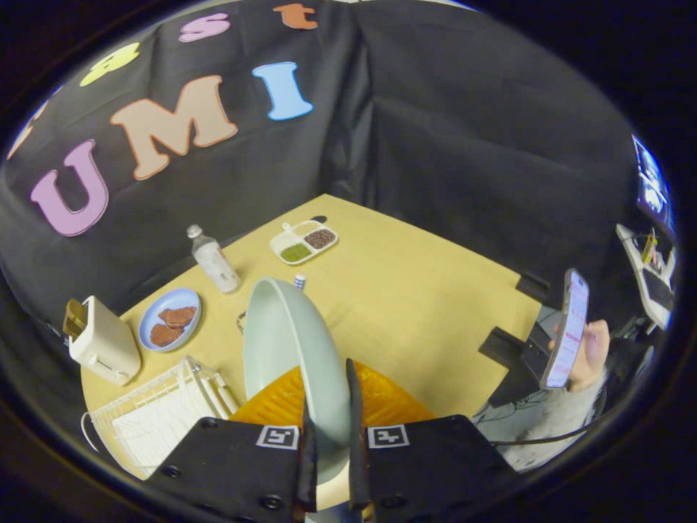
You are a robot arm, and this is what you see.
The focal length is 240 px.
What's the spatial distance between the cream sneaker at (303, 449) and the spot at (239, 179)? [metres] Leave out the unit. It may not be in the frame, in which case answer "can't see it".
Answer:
can't see it
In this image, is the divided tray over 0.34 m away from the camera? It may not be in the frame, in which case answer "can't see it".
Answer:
Yep.
